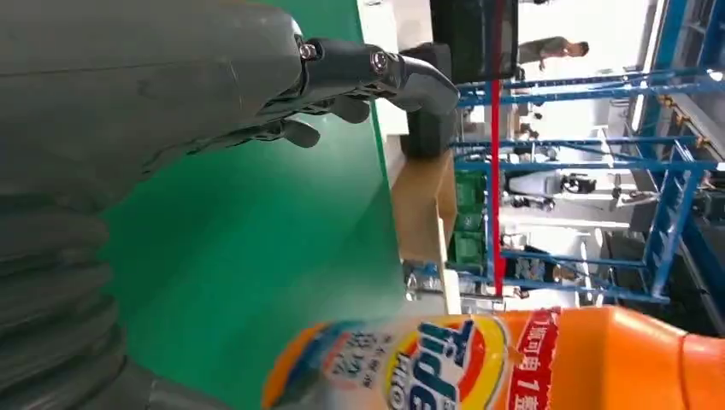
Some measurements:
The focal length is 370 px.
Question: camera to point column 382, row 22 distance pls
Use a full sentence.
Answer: The depth of point column 382, row 22 is 71.6 centimeters.

